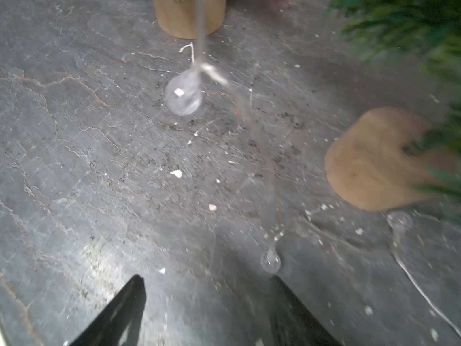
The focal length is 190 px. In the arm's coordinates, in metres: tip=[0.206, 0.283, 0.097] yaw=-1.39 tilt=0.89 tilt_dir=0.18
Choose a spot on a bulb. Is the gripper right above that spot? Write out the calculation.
Bulb: at (182, 90)
Going straight down, the gripper lands at: (209, 277)
Gap right in the image ≈ -0.035 m
Gap up in the image ≈ 0.201 m
Image right, in the arm's axes = (cos(yaw), sin(yaw)) = (cos(-1.39), sin(-1.39)) = (0.180, -0.984)
Image up, in the arm's axes = (-sin(yaw), cos(yaw)) = (0.984, 0.180)
Move = gap right × image right + gap up × image up = -0.035 × (0.180, -0.984) + 0.201 × (0.984, 0.180) = (0.191, 0.071) m
New position = tip + move = (0.206, 0.283) + (0.191, 0.071) = (0.397, 0.354) m
Length of the move = √(0.191² + 0.071²) = 0.204 m
Lined up (within 0.02 m)? 0.204 ≥ 0.02, so no
